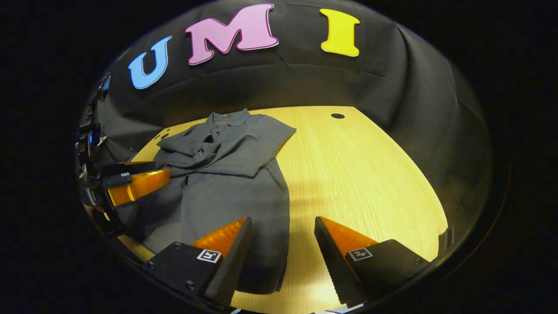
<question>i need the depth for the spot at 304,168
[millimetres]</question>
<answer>Its depth is about 287 millimetres.</answer>
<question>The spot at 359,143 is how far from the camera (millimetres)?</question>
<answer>The camera is 337 millimetres from the spot at 359,143.</answer>
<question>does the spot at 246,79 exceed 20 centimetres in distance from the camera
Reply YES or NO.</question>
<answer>YES.</answer>
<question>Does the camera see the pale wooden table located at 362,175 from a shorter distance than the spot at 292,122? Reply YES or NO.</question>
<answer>YES.</answer>
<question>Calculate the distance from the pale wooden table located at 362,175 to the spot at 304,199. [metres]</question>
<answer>roughly 0.136 metres</answer>
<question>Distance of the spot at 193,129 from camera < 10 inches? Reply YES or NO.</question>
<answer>NO.</answer>
